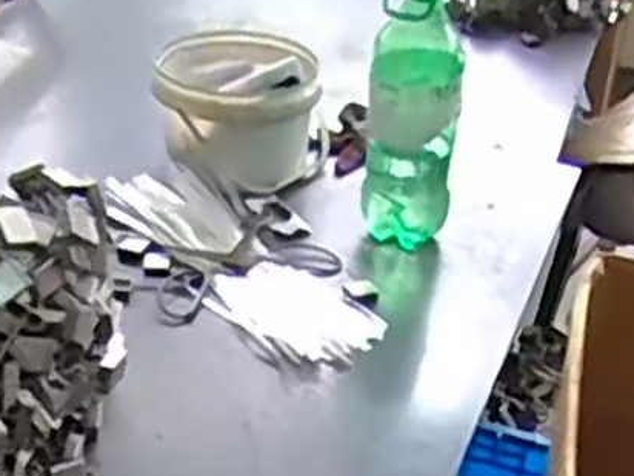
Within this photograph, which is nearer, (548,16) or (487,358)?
(487,358)

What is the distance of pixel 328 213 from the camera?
1343 mm

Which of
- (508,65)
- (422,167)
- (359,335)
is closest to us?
(359,335)

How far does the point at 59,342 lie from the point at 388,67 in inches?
20.91

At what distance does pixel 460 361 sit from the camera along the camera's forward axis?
3.737ft

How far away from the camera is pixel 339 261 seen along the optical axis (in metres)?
1.254

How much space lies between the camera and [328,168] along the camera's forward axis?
4.902 feet

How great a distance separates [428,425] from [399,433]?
0.173ft

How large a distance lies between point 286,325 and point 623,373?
19.42 inches

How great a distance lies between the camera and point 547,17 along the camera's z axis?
7.128 feet

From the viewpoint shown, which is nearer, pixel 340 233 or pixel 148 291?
pixel 148 291

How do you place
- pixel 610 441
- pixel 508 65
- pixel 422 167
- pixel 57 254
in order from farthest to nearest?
1. pixel 508 65
2. pixel 610 441
3. pixel 422 167
4. pixel 57 254

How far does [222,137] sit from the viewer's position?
134.2 cm

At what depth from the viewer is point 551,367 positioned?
5.601 feet

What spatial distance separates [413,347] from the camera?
114.2cm

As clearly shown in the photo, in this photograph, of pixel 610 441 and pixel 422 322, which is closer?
pixel 422 322

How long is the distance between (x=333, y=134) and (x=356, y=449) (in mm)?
667

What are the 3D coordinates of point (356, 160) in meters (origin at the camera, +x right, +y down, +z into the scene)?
(0.053, -0.103, 1.463)

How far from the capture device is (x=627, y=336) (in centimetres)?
130.9

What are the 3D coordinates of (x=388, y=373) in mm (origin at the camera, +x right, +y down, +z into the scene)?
(72, 137, 1098)

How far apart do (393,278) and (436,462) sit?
0.290 m

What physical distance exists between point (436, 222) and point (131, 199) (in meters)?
0.369

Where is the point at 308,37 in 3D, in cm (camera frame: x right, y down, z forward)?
(-1.8, -44.4, 244.0)
